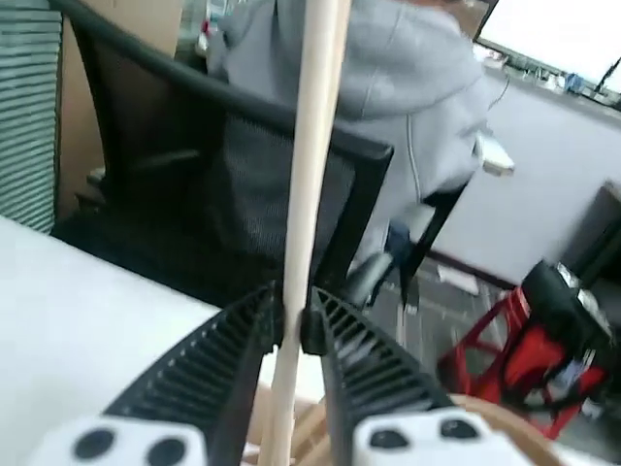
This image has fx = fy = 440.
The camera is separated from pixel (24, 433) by 27.8 centimeters.
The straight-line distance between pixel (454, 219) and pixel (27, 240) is 203.6 centimeters.
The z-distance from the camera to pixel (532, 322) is 123.1 centimeters.
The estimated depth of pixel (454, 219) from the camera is 220.8 centimeters.
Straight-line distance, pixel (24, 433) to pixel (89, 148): 100.3 centimeters.
